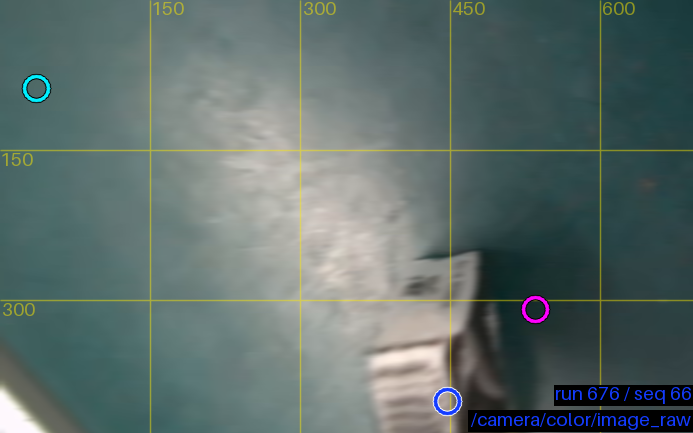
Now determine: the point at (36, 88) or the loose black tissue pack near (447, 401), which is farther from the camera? The point at (36, 88).
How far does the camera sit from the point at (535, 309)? 12.2 centimeters.
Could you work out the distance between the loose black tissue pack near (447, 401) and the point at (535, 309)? 5.7 centimeters.
